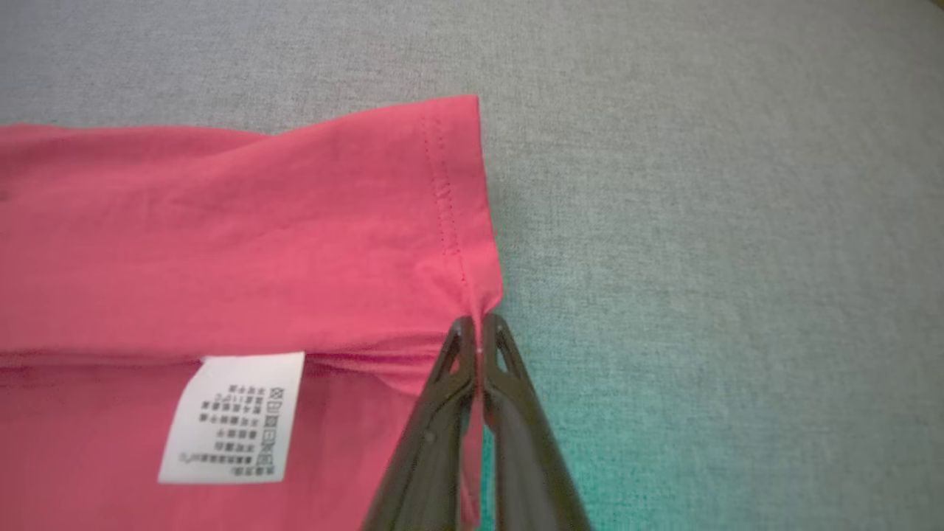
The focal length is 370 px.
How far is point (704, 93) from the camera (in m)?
0.17
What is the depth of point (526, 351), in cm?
12.7
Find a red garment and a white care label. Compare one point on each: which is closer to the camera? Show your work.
Red garment: pixel (201, 242), depth ≈ 11.6 cm
White care label: pixel (231, 428), depth ≈ 8.2 cm
Compare the depths: 8.2 < 11.6
Closer to the camera: white care label
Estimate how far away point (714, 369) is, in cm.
12.5
